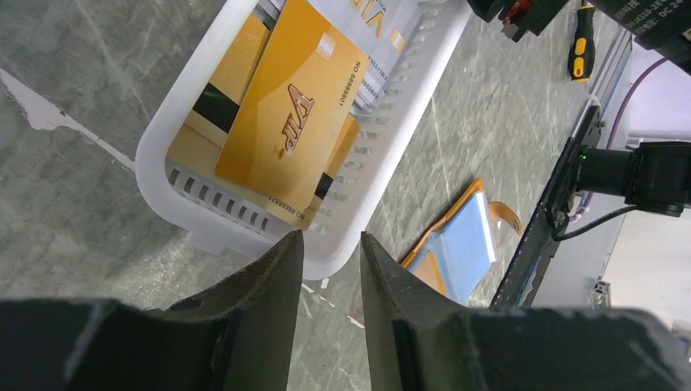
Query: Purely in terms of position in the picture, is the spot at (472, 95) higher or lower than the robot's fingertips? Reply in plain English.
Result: In the picture, the spot at (472, 95) appears higher than the robot's fingertips.
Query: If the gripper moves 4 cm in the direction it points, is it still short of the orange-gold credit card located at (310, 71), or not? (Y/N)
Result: Y
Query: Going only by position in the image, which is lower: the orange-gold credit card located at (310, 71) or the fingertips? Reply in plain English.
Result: The fingertips are lower in the image.
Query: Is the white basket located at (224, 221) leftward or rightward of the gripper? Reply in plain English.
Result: The lateral correction needed for the white basket located at (224, 221) is to the left.
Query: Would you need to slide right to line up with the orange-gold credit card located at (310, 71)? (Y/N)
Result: N
